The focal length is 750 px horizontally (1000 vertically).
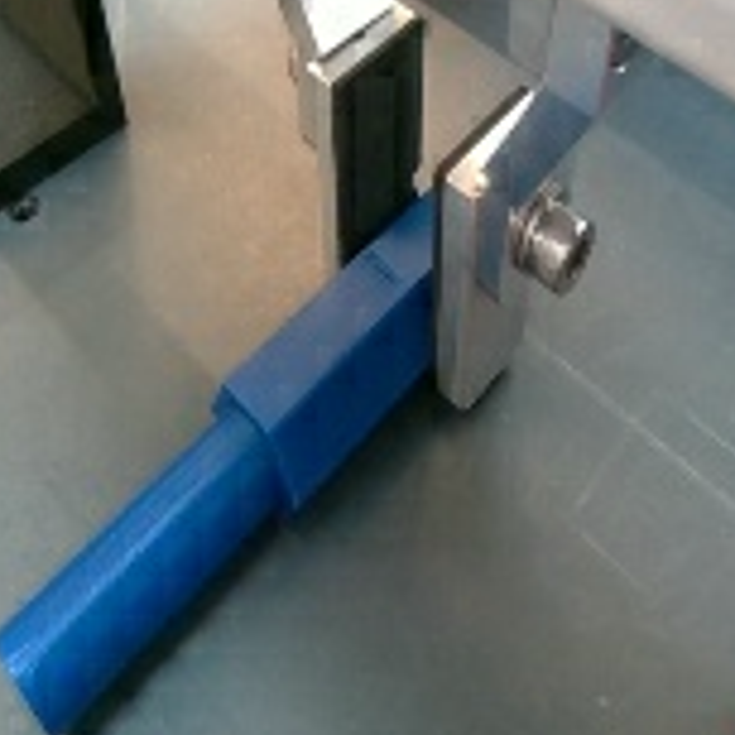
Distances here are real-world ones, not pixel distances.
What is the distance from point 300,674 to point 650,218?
4.46 inches

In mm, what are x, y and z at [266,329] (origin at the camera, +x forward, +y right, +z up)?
(157, -21, 6)

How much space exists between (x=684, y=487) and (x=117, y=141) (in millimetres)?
143

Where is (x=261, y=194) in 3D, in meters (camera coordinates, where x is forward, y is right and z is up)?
(0.178, -0.024, 0.030)

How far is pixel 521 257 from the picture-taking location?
13.0 centimetres

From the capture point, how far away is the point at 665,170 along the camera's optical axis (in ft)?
0.599

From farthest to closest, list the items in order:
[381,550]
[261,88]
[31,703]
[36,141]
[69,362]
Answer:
[261,88], [36,141], [69,362], [381,550], [31,703]

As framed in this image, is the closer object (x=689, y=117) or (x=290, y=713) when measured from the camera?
(x=290, y=713)

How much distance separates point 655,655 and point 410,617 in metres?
0.041

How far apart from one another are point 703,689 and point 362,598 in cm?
5.7

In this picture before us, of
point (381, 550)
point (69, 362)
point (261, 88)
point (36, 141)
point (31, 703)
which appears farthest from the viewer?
point (261, 88)

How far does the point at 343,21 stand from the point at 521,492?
2.80 inches

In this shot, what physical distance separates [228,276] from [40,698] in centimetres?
7.8

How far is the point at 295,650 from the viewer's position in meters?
0.120

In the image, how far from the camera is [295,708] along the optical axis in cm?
11.5

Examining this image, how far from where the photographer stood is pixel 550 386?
14.8 centimetres

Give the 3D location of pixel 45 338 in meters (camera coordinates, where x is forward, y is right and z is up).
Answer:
(0.155, -0.066, 0.004)

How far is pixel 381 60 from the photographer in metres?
0.142

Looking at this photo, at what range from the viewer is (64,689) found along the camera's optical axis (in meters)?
0.113

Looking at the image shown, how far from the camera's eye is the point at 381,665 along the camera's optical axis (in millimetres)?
119

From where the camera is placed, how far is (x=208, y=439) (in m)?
0.125

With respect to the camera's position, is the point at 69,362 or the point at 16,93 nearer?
the point at 69,362

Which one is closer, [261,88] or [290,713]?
[290,713]
